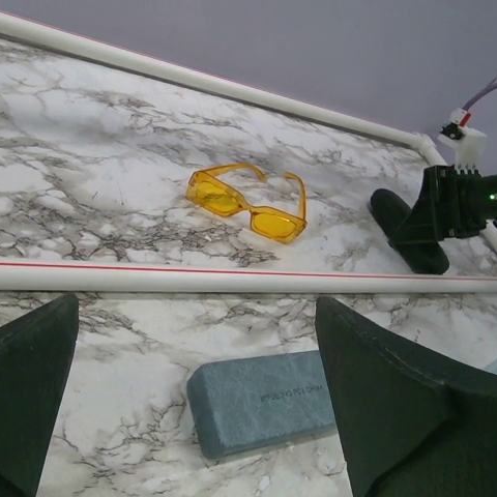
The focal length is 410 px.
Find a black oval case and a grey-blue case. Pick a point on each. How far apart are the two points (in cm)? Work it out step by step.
Black oval case: pixel (388, 209), depth ≈ 62.8 cm
Grey-blue case: pixel (268, 398), depth ≈ 32.3 cm
Difference across the image ≈ 29.2 cm
Depth difference = 62.8 − 32.3 = 30.5 cm
Straight-line distance = √(difference across the image² + depth difference²) = √(29.2² + 30.5²) = 42.2 cm
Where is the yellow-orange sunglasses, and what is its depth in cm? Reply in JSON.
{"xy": [244, 205], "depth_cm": 46.5}
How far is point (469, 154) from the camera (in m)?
0.529
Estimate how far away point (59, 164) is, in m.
0.428
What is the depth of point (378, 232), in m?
0.620
